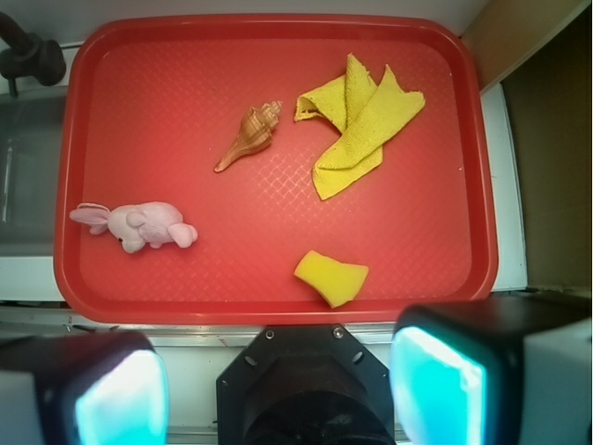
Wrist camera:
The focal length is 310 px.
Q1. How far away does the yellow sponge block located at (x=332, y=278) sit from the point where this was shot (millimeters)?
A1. Maybe 256 millimeters.

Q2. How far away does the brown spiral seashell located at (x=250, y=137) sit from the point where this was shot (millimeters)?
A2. Maybe 271 millimeters.

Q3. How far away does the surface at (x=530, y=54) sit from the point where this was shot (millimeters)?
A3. Maybe 232 millimeters.

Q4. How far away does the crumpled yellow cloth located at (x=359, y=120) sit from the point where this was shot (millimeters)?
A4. Maybe 275 millimeters.

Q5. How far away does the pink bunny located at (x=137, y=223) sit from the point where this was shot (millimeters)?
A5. Maybe 246 millimeters.

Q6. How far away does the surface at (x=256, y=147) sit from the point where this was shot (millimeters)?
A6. Maybe 280 millimeters.

